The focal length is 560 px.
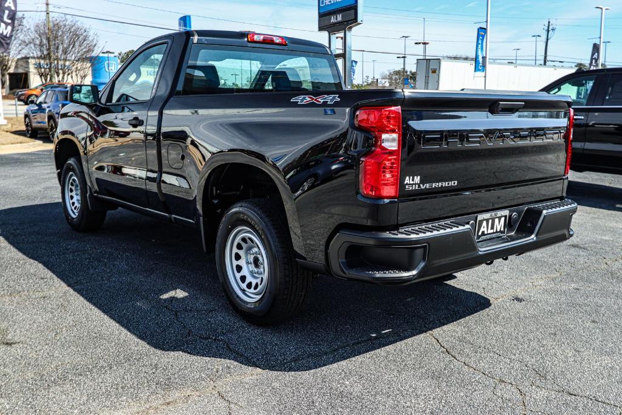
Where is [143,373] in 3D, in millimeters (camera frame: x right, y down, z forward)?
(-898, 889, 2990)

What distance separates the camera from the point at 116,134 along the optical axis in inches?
196

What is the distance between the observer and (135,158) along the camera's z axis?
187 inches

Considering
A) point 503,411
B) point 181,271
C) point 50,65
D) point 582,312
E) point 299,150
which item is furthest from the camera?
point 50,65

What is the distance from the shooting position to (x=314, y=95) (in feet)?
10.5

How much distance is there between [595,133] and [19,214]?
8.02 metres

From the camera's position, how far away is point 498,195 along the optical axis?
3.39m

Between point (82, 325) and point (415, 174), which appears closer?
point (415, 174)

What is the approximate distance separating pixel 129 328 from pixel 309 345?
3.84ft

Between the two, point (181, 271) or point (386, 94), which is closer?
point (386, 94)

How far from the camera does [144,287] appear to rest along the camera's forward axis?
4328 mm

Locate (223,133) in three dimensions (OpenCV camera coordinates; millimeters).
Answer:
(-583, -488, 3717)

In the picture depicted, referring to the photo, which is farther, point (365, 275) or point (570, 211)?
point (570, 211)

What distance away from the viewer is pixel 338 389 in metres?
2.86

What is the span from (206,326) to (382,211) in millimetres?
1500

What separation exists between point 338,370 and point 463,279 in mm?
1987

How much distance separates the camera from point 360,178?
9.36 feet

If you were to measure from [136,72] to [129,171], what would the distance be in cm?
90

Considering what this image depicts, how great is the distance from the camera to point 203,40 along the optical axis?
451 centimetres

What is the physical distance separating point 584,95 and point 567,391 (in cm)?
686

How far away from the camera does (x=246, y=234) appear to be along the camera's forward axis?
3627mm

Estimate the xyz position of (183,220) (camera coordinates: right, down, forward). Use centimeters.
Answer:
(-99, 10, 434)

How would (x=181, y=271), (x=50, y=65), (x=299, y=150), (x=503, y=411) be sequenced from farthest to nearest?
(x=50, y=65) → (x=181, y=271) → (x=299, y=150) → (x=503, y=411)
